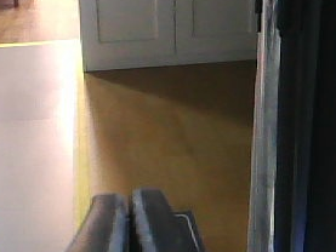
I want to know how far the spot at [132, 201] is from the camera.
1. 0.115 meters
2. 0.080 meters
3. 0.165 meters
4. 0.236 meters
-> 1
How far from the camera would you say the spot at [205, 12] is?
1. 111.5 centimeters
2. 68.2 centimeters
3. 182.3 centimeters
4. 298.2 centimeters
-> 4
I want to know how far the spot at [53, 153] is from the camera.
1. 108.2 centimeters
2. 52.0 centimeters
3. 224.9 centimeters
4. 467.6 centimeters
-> 3
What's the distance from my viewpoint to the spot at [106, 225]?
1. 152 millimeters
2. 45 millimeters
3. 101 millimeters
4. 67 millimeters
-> 3
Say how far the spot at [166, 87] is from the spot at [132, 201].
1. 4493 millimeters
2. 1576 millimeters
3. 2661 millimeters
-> 3
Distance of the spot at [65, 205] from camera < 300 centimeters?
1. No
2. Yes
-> 2
